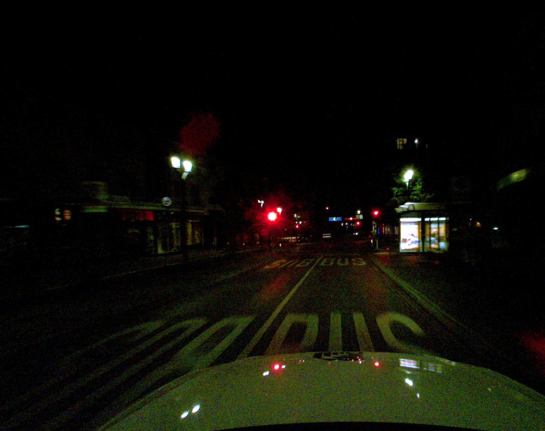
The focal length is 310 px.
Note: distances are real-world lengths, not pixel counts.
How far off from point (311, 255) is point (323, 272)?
1014 centimetres

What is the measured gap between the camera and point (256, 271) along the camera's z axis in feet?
44.6

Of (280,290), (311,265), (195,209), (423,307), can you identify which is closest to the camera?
(423,307)

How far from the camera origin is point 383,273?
11019mm

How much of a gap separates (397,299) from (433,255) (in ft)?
34.8

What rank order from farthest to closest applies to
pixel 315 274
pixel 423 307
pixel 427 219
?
pixel 427 219 → pixel 315 274 → pixel 423 307

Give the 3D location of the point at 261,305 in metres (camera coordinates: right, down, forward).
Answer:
(-0.23, 1.91, 6.75)

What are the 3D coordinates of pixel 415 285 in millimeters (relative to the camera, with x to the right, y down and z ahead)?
(3525, 1715, 7110)

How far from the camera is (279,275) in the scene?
11762 millimetres

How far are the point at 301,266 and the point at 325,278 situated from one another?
13.9 ft

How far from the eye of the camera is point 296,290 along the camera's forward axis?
8.08m

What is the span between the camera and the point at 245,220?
21282mm

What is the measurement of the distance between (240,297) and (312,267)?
6.34 metres

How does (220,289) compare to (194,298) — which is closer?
(194,298)

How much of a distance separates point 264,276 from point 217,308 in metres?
5.11

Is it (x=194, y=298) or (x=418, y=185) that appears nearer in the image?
(x=194, y=298)

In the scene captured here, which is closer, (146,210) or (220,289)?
(220,289)

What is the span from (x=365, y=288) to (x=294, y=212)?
1783 inches

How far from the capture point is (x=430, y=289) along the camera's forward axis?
257 inches

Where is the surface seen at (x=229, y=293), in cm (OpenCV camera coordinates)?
(-111, 207, 853)

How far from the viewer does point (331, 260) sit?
16910mm

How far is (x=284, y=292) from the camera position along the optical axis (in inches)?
317

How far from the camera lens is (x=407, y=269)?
1024 centimetres
